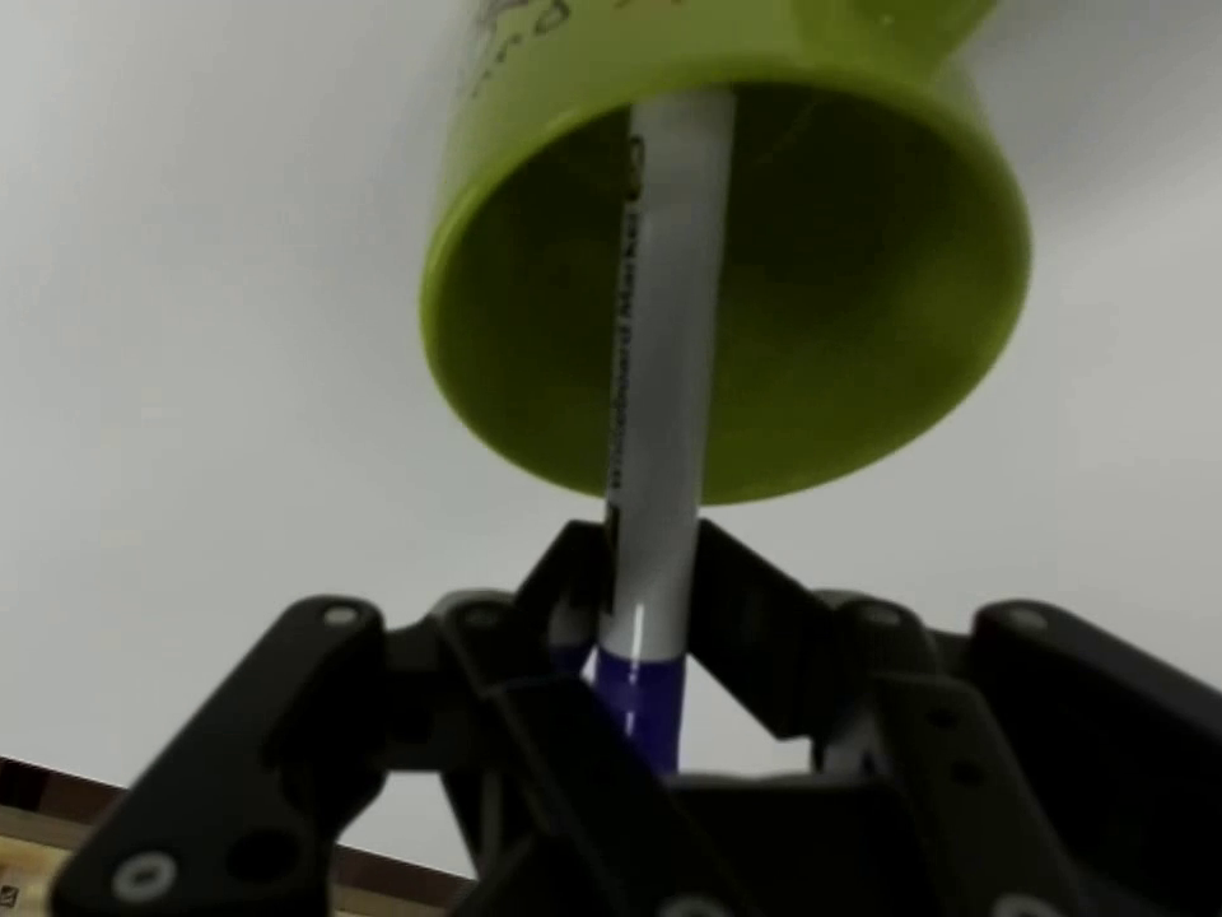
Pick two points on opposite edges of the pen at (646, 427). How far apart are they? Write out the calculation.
Actual size ≈ 1.5 cm
Endpoints: (612, 425), (707, 433)
Size in pixels = √((707 − 612)² + (433 − 425)²) = 95 px
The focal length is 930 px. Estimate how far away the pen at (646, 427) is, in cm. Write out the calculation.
Depth = focal length × actual size / size in pixels = 930 × 1.5 / 95 = 14.7 cm
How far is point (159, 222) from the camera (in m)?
0.251
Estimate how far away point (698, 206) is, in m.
0.137
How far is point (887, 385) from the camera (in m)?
0.160
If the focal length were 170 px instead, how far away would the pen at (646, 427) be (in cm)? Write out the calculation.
Depth = focal length × actual size / size in pixels = 170 × 1.5 / 95 = 2.7 cm
